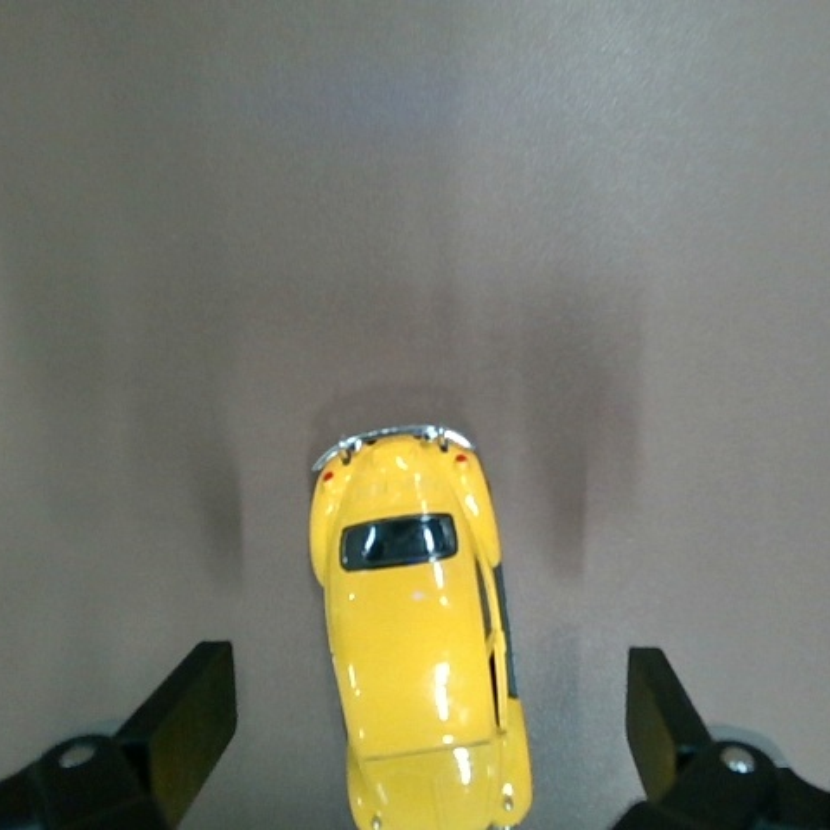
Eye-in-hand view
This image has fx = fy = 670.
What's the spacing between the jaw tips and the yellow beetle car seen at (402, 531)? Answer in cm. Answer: ~3.6 centimeters
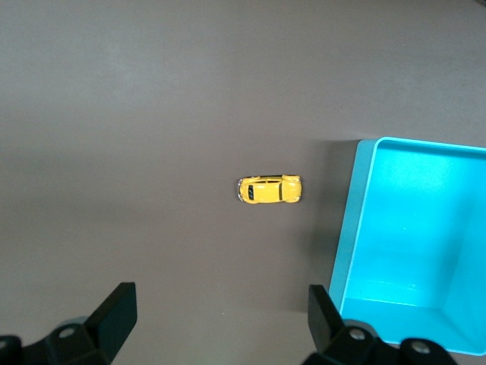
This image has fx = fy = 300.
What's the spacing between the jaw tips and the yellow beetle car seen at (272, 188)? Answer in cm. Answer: ~33.9 centimeters
